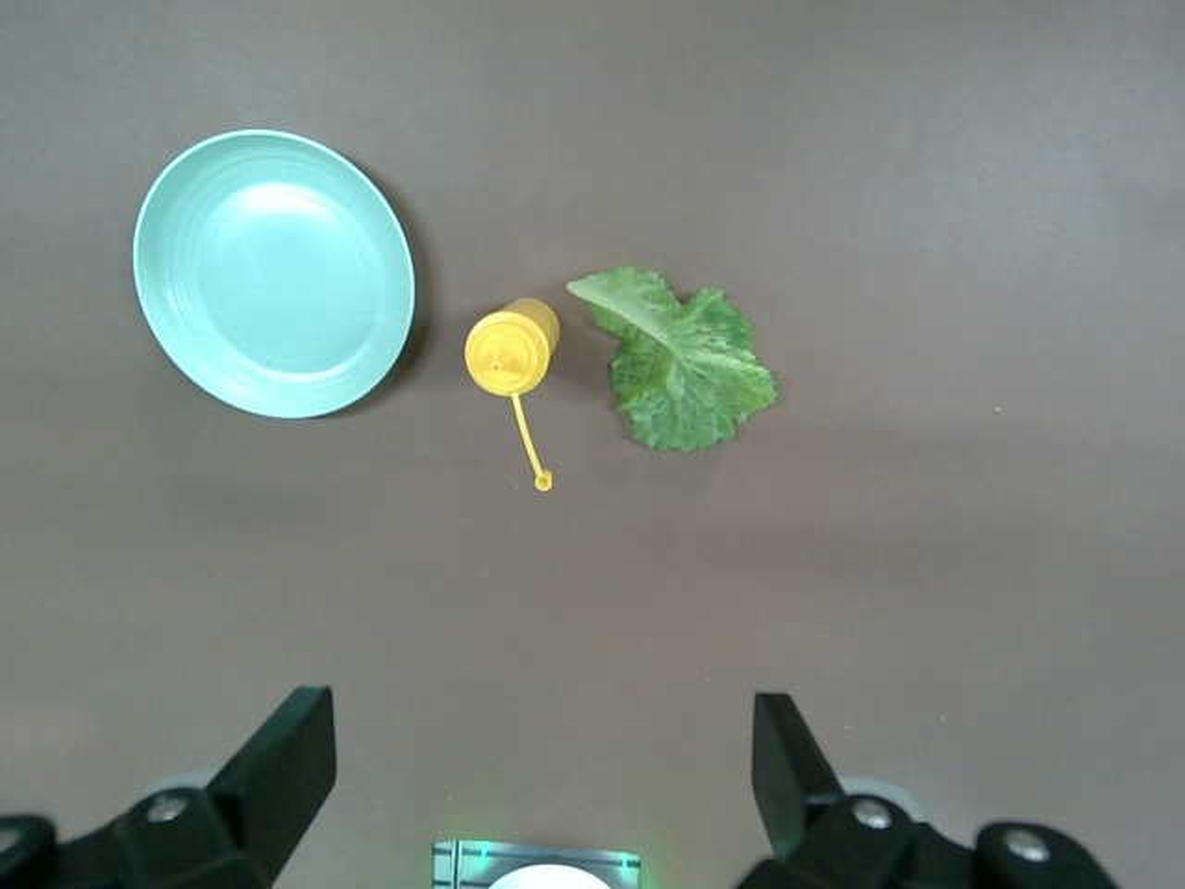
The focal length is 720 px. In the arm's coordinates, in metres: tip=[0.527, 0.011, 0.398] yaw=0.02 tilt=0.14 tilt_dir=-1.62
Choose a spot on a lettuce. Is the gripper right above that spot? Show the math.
Lettuce: at (684, 358)
Spot straight below the gripper: (582, 395)
Error right in the image ≈ 0.076 m
Error up in the image ≈ 0.030 m
Image right, in the arm's axes = (cos(yaw), sin(yaw)) = (cos(0.02), sin(0.02)) = (1.000, 0.020)
Image up, in the arm's axes = (-sin(yaw), cos(yaw)) = (-0.020, 1.000)
Move = error right × image right + error up × image up = 0.076 × (1.000, 0.020) + 0.030 × (-0.020, 1.000) = (0.075, 0.032) m
New position = tip + move = (0.527, 0.011) + (0.075, 0.032) = (0.602, 0.043) m
Distance to move = √(0.075² + 0.032²) = 0.082 m
Lined up (within 0.02 m)? 0.082 ≥ 0.02, so no
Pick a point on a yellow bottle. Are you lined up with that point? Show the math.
Yellow bottle: at (510, 350)
Spot straight below the gripper: (582, 395)
Error right in the image ≈ -0.036 m
Error up in the image ≈ 0.053 m
Image right, in the arm's axes = (cos(yaw), sin(yaw)) = (cos(0.02), sin(0.02)) = (1.000, 0.020)
Image up, in the arm's axes = (-sin(yaw), cos(yaw)) = (-0.020, 1.000)
Move = error right × image right + error up × image up = -0.036 × (1.000, 0.020) + 0.053 × (-0.020, 1.000) = (-0.037, 0.052) m
New position = tip + move = (0.527, 0.011) + (-0.037, 0.052) = (0.490, 0.063) m
Distance to move = √((-0.037)² + 0.052²) = 0.064 m
Lined up (within 0.02 m)? 0.064 ≥ 0.02, so no
